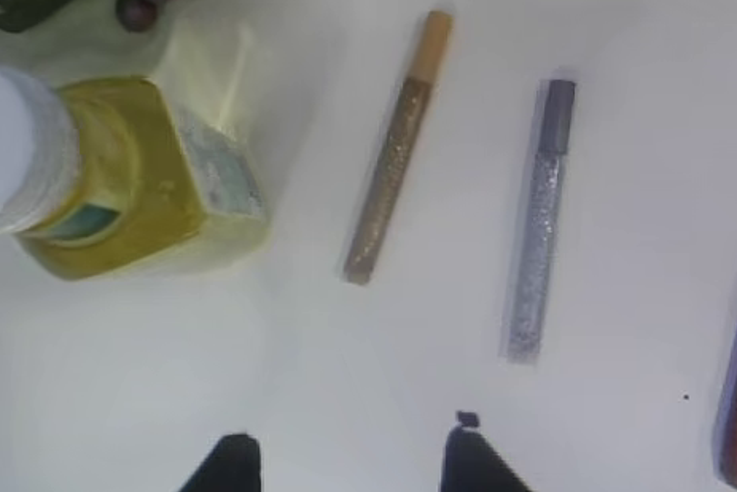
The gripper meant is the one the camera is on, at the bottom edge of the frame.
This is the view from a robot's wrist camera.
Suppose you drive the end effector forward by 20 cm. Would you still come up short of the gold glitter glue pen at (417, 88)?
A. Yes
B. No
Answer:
A.
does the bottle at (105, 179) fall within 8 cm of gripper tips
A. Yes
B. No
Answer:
B.
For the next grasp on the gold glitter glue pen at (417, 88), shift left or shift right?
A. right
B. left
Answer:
A.
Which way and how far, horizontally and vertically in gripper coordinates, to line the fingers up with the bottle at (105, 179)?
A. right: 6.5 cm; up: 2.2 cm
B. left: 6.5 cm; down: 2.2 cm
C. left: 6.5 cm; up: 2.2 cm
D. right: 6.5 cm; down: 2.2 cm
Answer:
C.
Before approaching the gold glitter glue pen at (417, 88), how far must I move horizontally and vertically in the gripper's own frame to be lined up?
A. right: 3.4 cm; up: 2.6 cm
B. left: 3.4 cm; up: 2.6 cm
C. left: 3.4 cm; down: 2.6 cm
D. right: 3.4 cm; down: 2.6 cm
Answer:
A.
